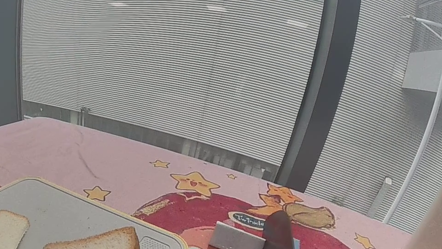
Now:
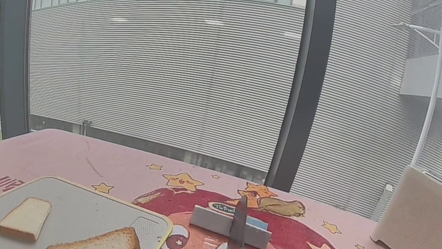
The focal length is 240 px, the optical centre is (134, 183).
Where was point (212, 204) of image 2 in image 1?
[233, 215]
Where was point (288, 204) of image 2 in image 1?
[316, 211]
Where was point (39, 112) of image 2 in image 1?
[33, 99]
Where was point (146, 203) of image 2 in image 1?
[152, 215]
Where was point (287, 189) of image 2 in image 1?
[304, 188]
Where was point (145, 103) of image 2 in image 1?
[146, 88]
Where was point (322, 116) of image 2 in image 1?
[342, 109]
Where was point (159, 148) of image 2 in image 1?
[162, 138]
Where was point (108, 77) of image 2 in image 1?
[106, 60]
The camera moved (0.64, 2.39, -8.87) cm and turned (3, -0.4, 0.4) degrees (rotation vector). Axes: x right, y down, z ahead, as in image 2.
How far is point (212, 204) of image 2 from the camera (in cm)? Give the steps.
In image 1: (233, 215)
Lens distortion: too large to triangulate
Depth ≈ 41.4 cm
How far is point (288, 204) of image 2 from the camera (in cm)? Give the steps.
In image 1: (316, 211)
Lens distortion: too large to triangulate
Depth ≈ 44.5 cm
